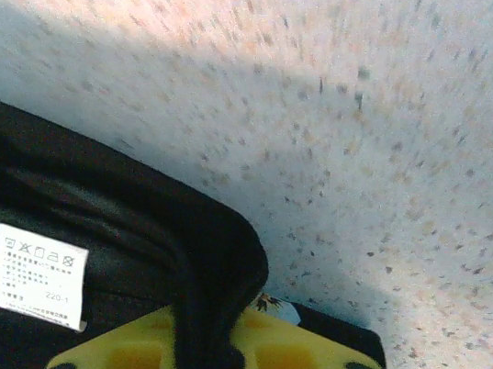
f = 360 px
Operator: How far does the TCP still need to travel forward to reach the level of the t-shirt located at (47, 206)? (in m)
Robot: 0.053 metres
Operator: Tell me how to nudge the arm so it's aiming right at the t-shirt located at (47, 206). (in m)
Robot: left: 0.062 metres / up: 0.006 metres
